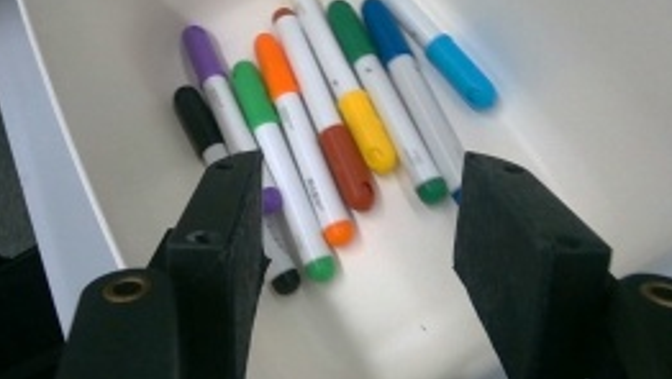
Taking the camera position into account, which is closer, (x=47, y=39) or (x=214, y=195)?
(x=214, y=195)

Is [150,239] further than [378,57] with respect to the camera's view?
No

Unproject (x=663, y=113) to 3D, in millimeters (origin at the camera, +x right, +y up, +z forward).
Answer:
(117, 27, 204)

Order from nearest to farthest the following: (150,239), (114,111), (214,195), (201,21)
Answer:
(214,195) → (150,239) → (114,111) → (201,21)

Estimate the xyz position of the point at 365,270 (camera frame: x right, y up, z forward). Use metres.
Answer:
(0.014, -0.040, 0.281)

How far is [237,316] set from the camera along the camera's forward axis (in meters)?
0.078

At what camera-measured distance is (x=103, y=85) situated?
0.225 metres

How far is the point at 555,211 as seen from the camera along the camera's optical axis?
8.2 cm

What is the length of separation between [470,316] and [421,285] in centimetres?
2.6

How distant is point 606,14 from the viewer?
209mm

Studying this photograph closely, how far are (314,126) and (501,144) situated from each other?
0.098 meters

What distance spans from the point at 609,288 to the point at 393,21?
0.843ft

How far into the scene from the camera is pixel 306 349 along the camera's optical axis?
0.265 metres

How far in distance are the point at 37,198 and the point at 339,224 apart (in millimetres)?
189

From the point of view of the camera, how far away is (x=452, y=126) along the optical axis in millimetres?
297

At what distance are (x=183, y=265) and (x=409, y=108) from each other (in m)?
0.239

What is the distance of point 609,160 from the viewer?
252 mm

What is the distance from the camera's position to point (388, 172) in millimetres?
287

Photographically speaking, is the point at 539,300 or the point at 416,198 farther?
the point at 416,198

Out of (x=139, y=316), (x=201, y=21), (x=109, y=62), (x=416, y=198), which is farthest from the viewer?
(x=201, y=21)

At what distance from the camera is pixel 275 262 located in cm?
27.2

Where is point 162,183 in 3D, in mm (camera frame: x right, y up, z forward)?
(-75, 3, 238)

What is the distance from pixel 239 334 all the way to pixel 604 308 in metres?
0.049
